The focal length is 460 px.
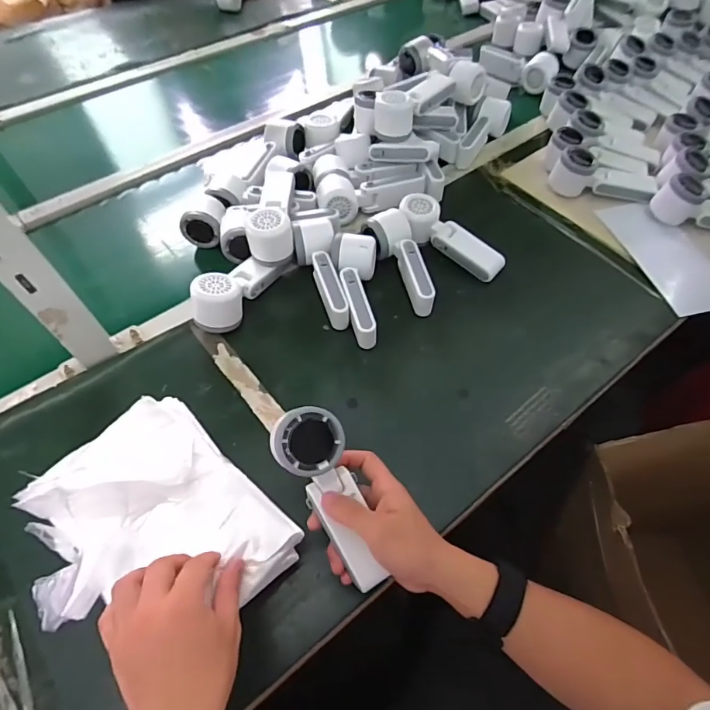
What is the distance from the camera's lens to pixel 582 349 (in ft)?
1.882

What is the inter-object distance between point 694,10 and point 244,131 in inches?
36.94

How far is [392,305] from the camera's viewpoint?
0.621 m

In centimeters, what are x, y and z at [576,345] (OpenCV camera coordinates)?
(28.7, -1.2, 57.7)

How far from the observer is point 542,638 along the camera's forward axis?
0.366 m

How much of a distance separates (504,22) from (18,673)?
1306 millimetres

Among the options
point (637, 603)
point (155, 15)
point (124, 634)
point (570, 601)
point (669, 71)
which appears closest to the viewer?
point (124, 634)

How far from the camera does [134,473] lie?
15.95 inches

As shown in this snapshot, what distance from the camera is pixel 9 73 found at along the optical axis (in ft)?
3.469

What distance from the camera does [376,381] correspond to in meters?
0.562

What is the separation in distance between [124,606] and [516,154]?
0.831 m

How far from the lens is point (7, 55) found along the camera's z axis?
1.118m

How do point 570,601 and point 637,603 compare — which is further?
point 637,603

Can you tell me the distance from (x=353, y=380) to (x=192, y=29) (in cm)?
112.5

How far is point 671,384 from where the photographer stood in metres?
0.939

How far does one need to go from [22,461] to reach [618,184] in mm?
872

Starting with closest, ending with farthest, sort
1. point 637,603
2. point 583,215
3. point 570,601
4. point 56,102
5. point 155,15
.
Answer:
1. point 570,601
2. point 637,603
3. point 583,215
4. point 56,102
5. point 155,15

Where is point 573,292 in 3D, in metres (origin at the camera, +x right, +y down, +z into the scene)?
(0.300, -0.084, 0.617)

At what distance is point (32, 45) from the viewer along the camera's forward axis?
3.829ft

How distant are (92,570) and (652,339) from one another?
643mm

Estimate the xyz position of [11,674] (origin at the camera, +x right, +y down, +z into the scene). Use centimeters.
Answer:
(-28.8, 27.0, 39.4)

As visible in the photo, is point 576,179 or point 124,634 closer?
point 124,634

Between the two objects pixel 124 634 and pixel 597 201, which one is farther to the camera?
pixel 597 201
